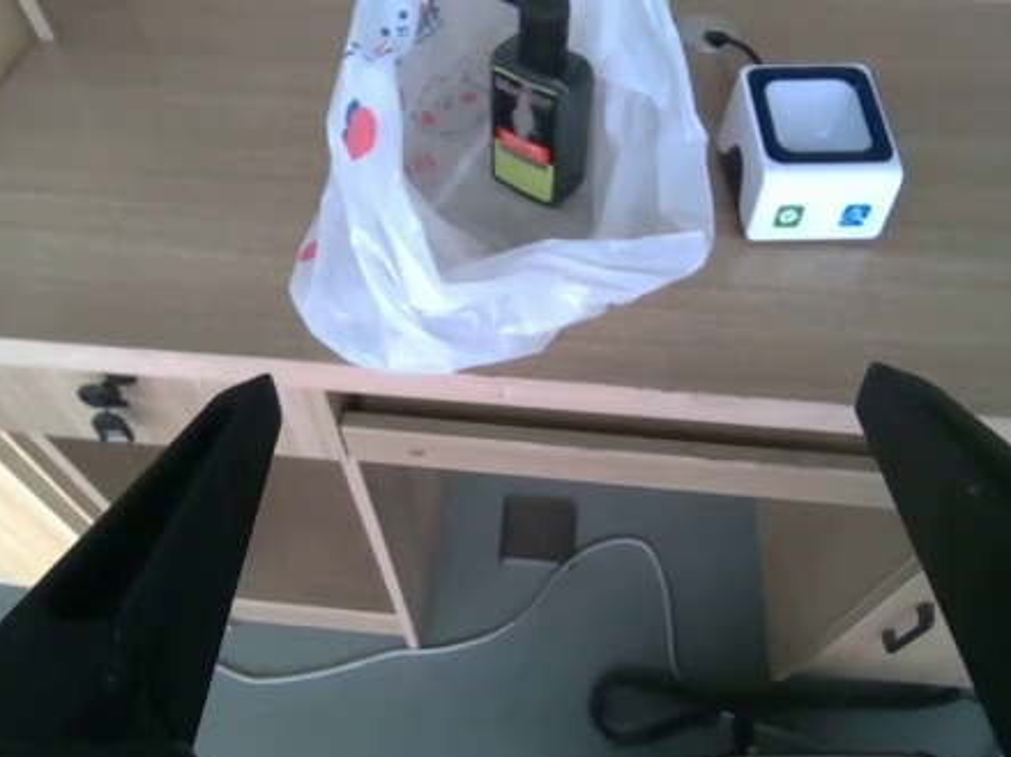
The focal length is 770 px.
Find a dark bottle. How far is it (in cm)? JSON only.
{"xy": [537, 72], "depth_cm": 47.5}
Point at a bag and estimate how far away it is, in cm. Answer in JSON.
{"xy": [452, 272], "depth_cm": 37.9}
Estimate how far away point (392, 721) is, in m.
1.048
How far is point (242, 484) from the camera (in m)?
0.117
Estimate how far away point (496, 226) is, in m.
0.540
